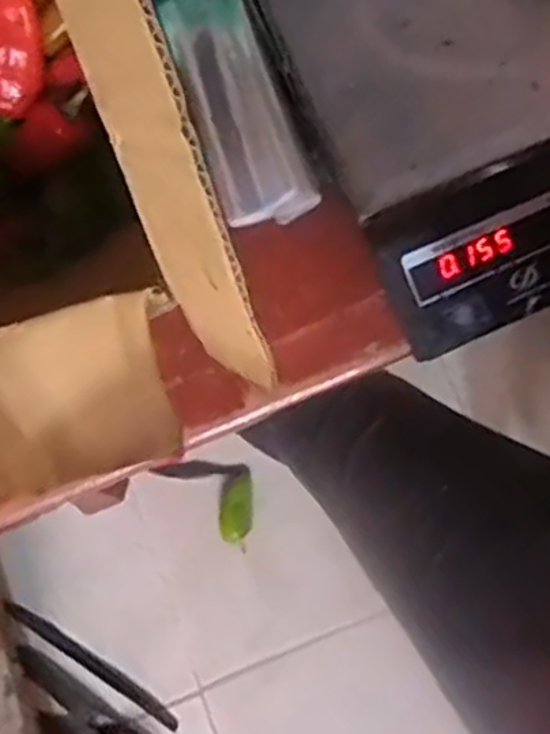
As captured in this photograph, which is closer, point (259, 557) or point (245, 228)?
point (245, 228)

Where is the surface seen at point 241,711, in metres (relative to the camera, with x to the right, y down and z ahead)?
(-0.036, 0.398, 1.051)

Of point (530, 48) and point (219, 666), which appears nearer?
point (530, 48)

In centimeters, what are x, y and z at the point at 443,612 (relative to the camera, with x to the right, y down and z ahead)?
(12.0, 17.1, 61.6)

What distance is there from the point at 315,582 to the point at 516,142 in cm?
67.1

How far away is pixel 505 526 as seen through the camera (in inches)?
25.21

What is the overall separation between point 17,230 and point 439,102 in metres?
0.270

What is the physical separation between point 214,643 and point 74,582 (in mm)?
181

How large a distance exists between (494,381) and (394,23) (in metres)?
0.595

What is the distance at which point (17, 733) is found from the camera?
3.276 feet

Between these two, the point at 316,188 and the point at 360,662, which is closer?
the point at 316,188

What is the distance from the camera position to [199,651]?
106.1cm

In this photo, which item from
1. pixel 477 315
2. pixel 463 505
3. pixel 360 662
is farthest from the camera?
pixel 360 662

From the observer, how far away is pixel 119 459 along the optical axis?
14.81 inches

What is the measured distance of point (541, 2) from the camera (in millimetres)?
507

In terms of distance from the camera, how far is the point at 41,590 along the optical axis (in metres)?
1.074

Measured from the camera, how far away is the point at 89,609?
3.502ft

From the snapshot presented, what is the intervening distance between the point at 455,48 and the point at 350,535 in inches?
14.40

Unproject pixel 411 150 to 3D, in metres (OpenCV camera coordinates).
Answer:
(0.086, -0.136, 0.526)

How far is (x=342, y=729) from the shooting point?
3.411 ft

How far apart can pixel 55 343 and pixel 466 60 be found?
0.326 metres

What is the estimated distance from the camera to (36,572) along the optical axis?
1.073m

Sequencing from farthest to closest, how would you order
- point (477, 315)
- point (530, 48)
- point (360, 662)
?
point (360, 662) → point (477, 315) → point (530, 48)
